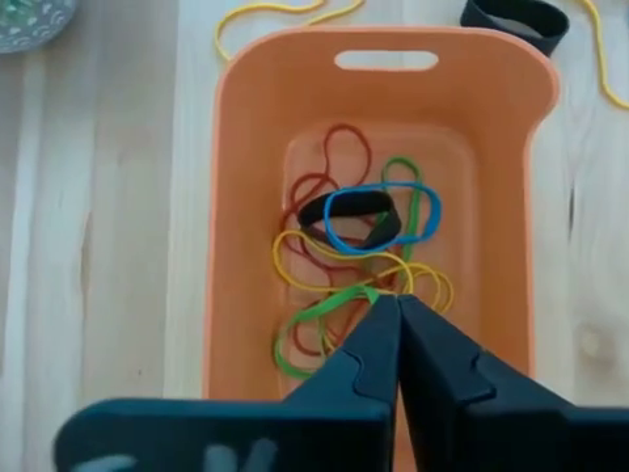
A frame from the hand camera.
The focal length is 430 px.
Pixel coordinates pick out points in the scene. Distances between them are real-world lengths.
[request] Distance, the point at (566, 257) to the point at (575, 256)?
[reply] 0.5 cm
[request] Estimate depth: the point at (557, 338).
(A) 14.4 cm (B) 22.9 cm
[reply] B
[request] The point at (79, 272) — depth?
(A) 52.8 cm (B) 25.9 cm
[reply] B
